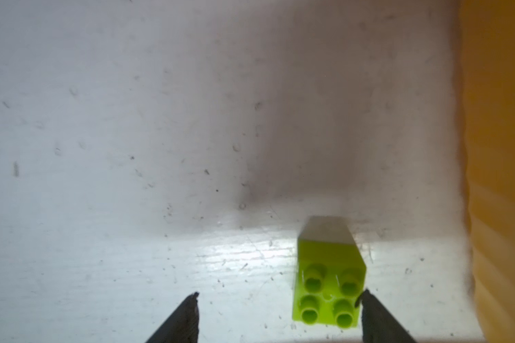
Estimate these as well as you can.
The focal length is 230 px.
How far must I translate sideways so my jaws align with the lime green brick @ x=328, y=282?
Right: 2 centimetres.
